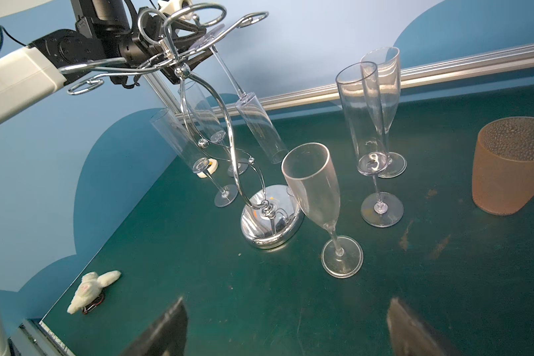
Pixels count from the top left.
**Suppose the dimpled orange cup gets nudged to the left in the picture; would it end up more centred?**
Yes.

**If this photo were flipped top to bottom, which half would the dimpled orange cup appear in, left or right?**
Right.

